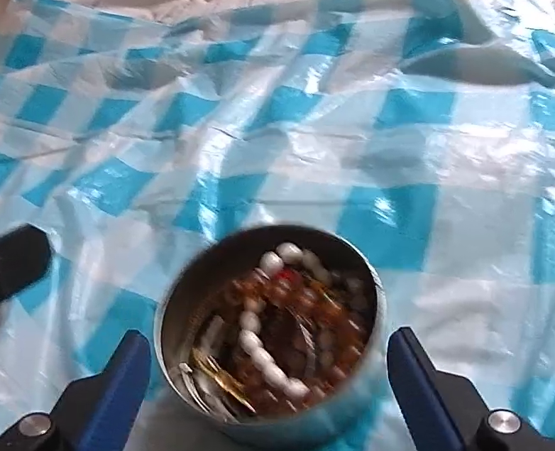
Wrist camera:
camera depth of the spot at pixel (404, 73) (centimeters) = 34.2
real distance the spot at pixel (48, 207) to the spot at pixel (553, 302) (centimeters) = 33.8
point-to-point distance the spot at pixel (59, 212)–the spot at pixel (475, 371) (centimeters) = 29.5
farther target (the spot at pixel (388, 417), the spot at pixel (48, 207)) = spot at pixel (48, 207)
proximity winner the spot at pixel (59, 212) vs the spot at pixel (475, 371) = spot at pixel (475, 371)
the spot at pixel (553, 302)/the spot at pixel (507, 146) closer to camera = spot at pixel (553, 302)
